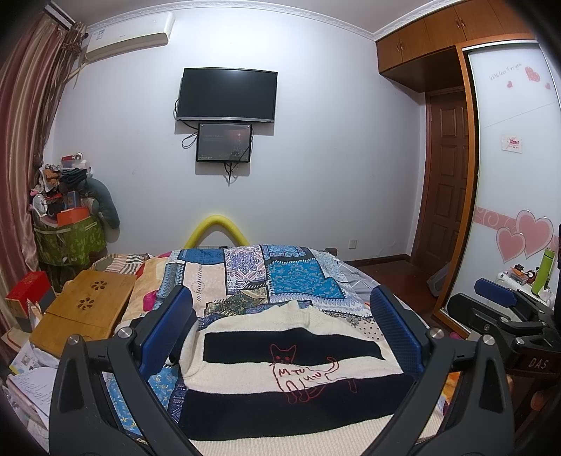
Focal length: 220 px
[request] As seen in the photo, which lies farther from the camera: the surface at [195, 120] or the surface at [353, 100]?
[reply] surface at [353, 100]
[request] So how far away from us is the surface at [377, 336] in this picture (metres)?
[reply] 0.51
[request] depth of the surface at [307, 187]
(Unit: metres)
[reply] 1.79
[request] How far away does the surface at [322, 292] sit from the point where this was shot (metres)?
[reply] 0.73
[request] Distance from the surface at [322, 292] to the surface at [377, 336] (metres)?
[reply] 0.26
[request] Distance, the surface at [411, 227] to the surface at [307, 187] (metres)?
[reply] 1.48
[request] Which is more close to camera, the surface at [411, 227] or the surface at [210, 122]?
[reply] surface at [210, 122]
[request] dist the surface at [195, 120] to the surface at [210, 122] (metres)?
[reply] 0.12
